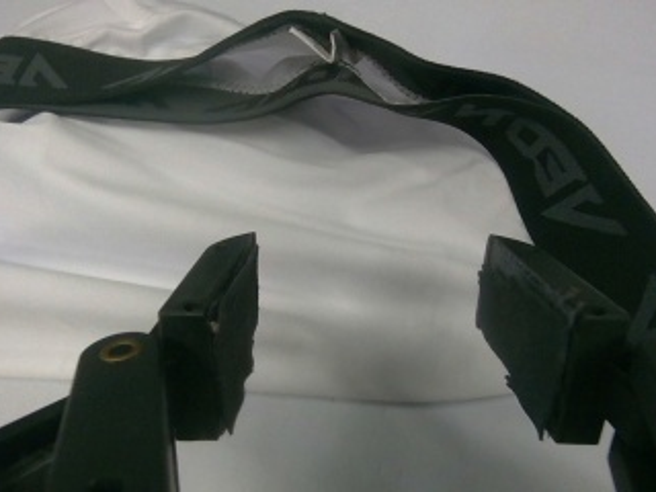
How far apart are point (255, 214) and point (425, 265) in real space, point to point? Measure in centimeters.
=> 6.9cm
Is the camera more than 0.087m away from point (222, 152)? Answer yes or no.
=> yes
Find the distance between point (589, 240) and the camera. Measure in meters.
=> 0.147m
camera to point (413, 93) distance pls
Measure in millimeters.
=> 169mm
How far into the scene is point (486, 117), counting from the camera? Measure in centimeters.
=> 16.6cm
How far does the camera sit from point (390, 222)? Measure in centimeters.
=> 17.5cm
